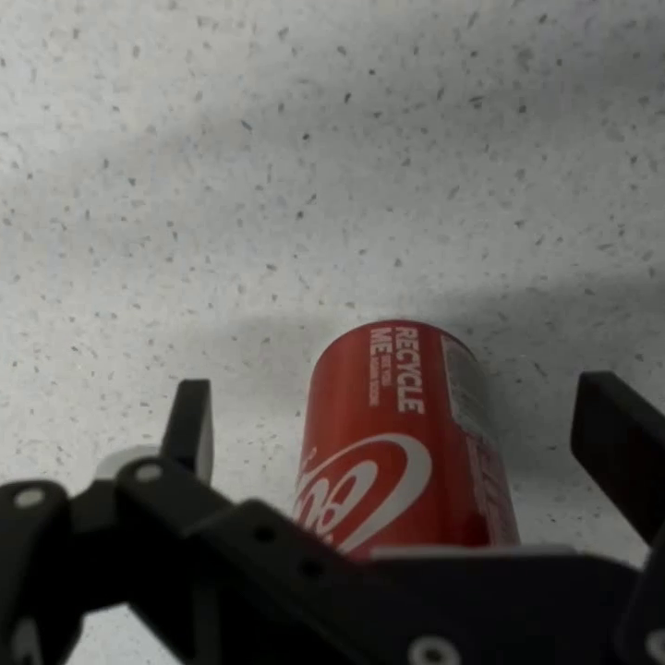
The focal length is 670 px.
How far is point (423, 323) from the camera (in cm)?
21.5
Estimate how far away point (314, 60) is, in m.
0.178
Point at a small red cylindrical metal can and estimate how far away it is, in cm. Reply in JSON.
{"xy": [401, 481], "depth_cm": 15.9}
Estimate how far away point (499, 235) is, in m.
0.198
